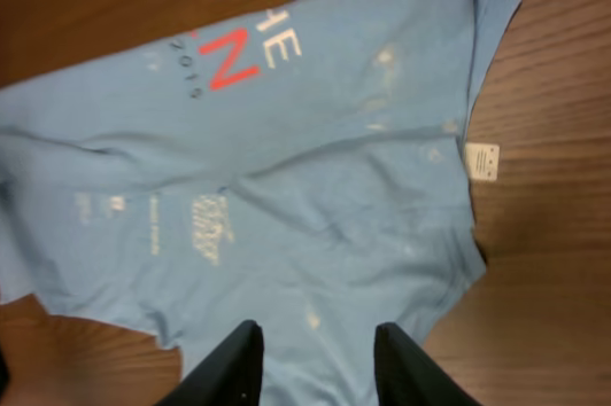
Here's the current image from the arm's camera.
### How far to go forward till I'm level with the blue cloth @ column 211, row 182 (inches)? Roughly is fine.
about 11in

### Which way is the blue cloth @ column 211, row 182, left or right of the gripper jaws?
left

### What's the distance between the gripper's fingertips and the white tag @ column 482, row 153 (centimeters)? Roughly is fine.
about 22cm

